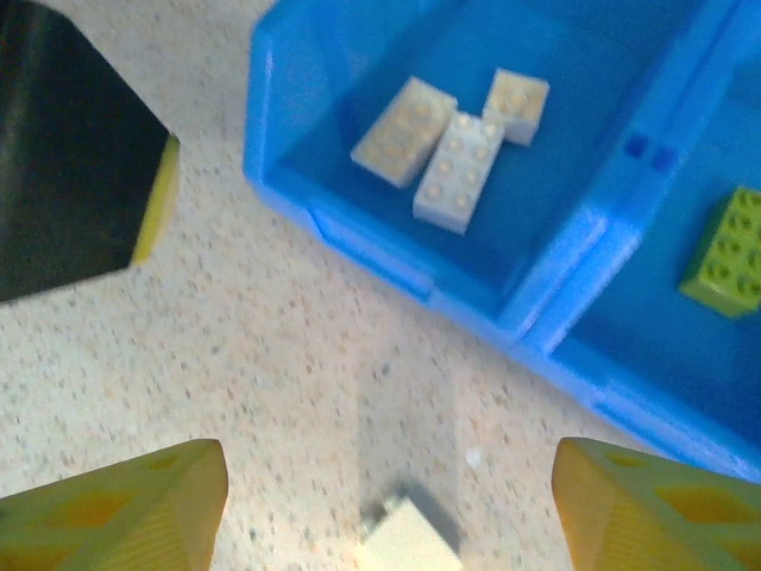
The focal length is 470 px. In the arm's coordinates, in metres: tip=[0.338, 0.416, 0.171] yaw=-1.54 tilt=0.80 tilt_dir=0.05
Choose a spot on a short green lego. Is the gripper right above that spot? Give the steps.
Short green lego: at (722, 280)
Where the gripper would land: (395, 458)
Error right in the image ≈ 0.169 m
Error up in the image ≈ 0.084 m
Image right, in the arm's axes = (cos(yaw), sin(yaw)) = (cos(-1.54), sin(-1.54)) = (0.031, -1.000)
Image up, in the arm's axes = (-sin(yaw), cos(yaw)) = (1.000, 0.031)
Move = error right * image right + error up * image up = 0.169 * (0.031, -1.000) + 0.084 * (1.000, 0.031) = (0.089, -0.166) m
Target = tip + move = (0.338, 0.416) + (0.089, -0.166) = (0.427, 0.250) m
Distance to move = sqrt(0.089^2 + (-0.166)^2) = 0.188 m
Lined up (within 0.02 m)? 0.188 >= 0.02, so no
